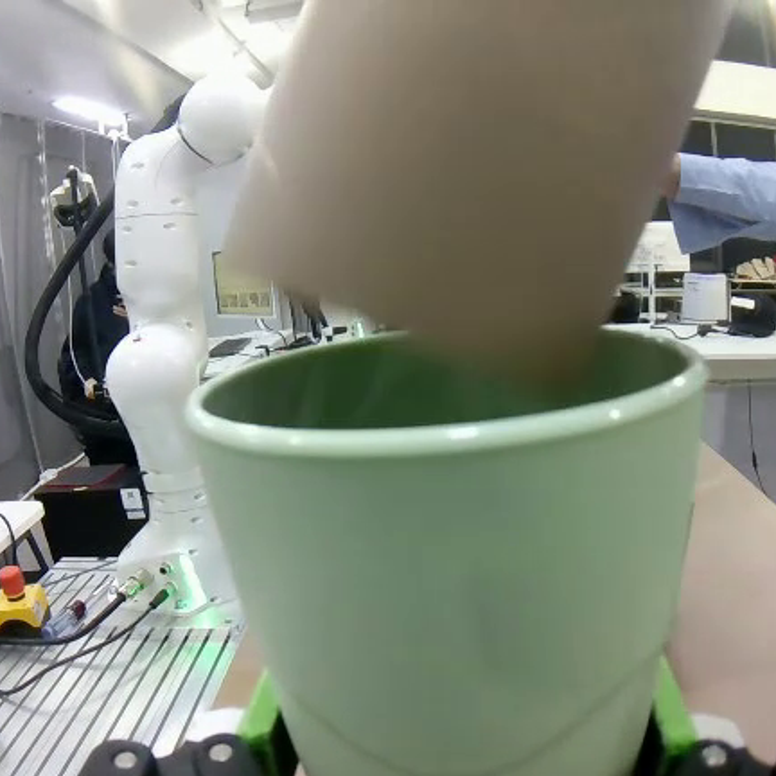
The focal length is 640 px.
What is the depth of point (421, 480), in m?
0.06
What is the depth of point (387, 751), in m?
0.08
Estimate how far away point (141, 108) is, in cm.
437.3
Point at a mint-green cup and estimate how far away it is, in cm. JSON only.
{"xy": [455, 543], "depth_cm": 6.5}
